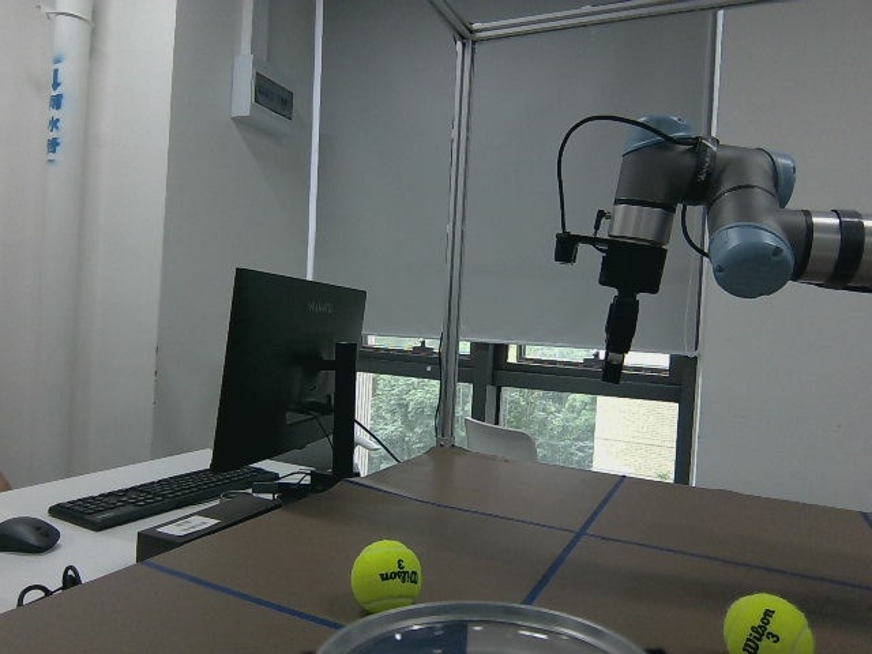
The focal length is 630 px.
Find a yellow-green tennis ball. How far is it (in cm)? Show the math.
Pixel: (386, 571)
Endpoints: (350, 582), (419, 567)
Apparent size = √((419 − 350)² + (582 − 567)²) = 71 px
Actual size ≈ 6.7 cm
Depth = focal length × actual size ÷ apparent size = 630 × 6.7 ÷ 71 = 59.5 cm
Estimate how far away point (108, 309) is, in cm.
225.0
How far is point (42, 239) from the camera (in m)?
2.191
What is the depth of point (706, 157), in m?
0.708
